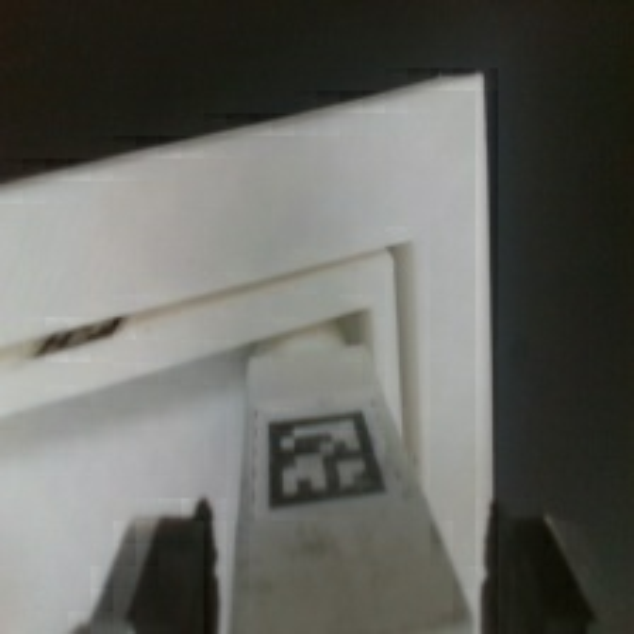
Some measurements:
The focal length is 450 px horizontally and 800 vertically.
Input: how far the spot at pixel [338, 476] from the white leg at [326, 525]
Answer in a sentence.
Output: The distance separating the spot at pixel [338, 476] and the white leg at [326, 525] is roughly 8 mm.
Input: Do you think the white leg at [326, 525] or the spot at pixel [607, 389] is closer to the camera? Answer in a sentence.
Output: Of the spot at pixel [607, 389] and the white leg at [326, 525], the one nearer the lens is the white leg at [326, 525].
Input: What's the camera's distance to the spot at pixel [182, 369]? Answer in a sentence.
Output: The z-distance from the camera to the spot at pixel [182, 369] is 133 mm.
Input: How far does the spot at pixel [304, 428] lie from the point of view of this shot? Answer in a sentence.
Output: Relative to the camera, the spot at pixel [304, 428] sits at a depth of 81 mm.
Input: the spot at pixel [338, 476] vs the spot at pixel [100, 423], which is further away
Answer in a sentence.
Output: Looking at the spot at pixel [338, 476] and the spot at pixel [100, 423], the one further back is the spot at pixel [100, 423].
Input: The spot at pixel [273, 499] or the spot at pixel [372, 165]: which one is nearer the camera? Answer in a sentence.
Output: Of the two, the spot at pixel [273, 499] and the spot at pixel [372, 165], the one nearest the camera is the spot at pixel [273, 499].
